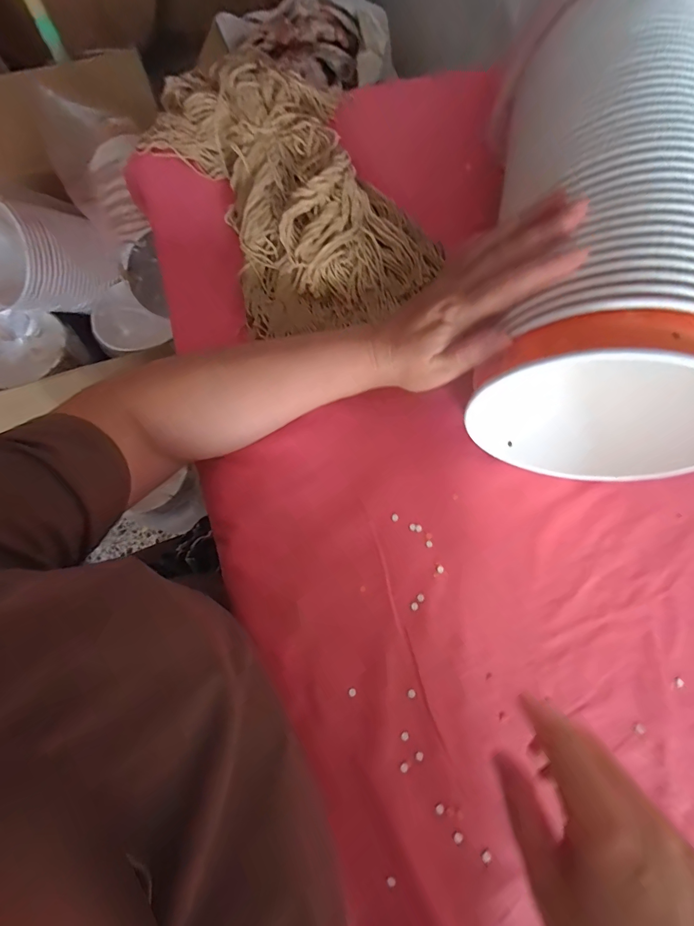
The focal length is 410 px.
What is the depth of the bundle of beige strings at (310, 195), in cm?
39.4
